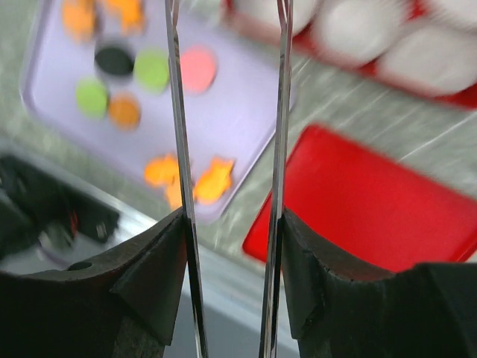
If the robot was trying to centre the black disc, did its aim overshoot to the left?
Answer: no
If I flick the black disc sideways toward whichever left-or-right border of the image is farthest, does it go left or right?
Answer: right
